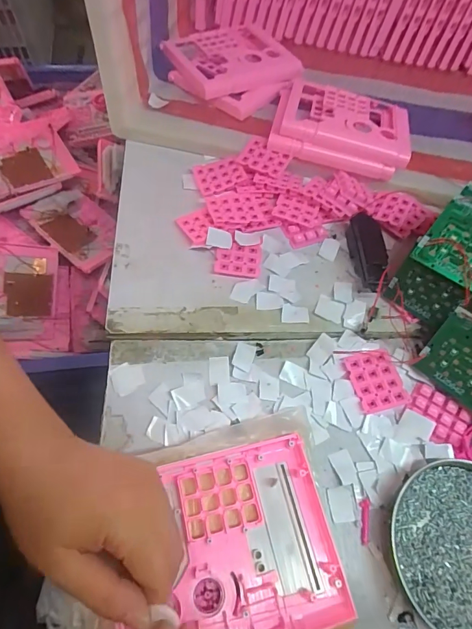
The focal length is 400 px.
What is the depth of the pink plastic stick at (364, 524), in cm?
34.2
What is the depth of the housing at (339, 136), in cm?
51.6
